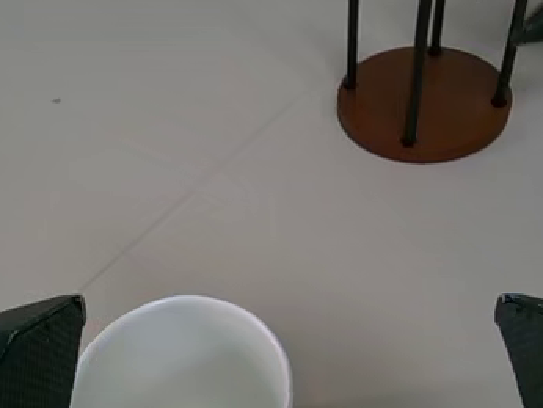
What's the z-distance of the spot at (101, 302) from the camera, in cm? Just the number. 32.9
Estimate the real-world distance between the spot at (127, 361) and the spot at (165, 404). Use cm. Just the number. 4.0
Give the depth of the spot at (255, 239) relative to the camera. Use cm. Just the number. 34.7
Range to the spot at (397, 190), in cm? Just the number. 35.8
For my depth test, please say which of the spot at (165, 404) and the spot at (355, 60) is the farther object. spot at (355, 60)
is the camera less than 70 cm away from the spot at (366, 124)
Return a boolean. true
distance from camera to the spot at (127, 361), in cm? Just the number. 21.9
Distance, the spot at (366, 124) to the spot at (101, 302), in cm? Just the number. 18.9
